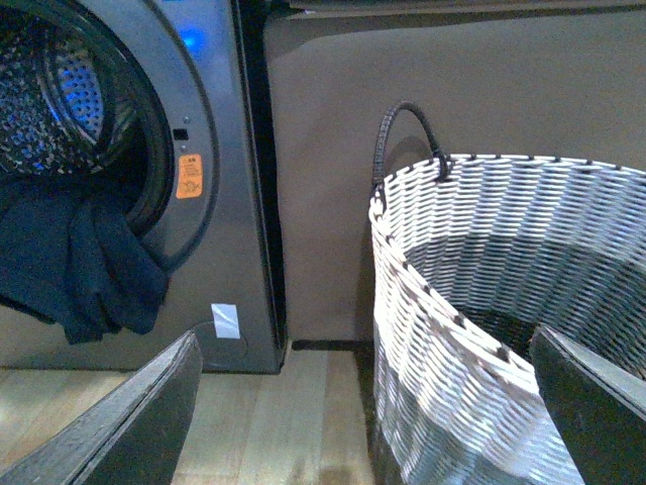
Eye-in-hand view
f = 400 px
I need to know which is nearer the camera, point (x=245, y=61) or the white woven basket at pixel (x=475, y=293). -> point (x=245, y=61)
